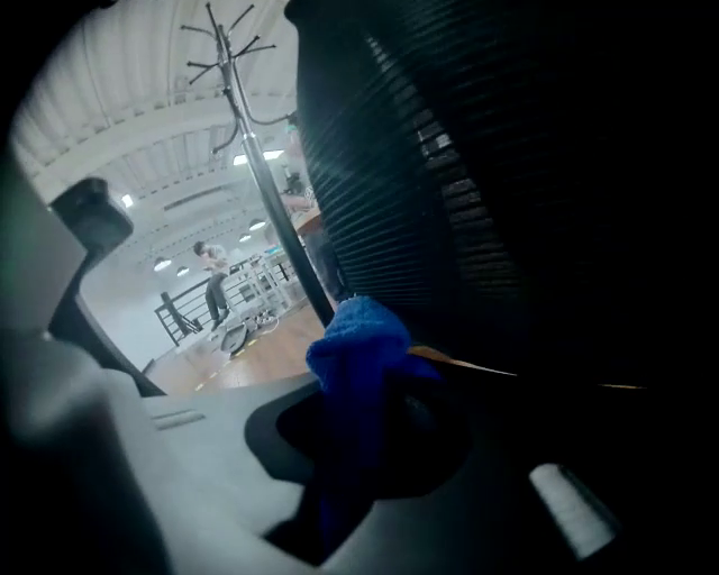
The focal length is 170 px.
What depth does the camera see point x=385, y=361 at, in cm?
Depth: 8.5 cm.
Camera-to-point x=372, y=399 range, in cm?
About 7.8 cm from the camera.
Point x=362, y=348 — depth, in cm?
Somewhere near 8.2 cm.
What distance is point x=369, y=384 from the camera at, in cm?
7.9 cm, roughly.
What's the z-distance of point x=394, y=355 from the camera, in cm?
Estimated at 8.7 cm.
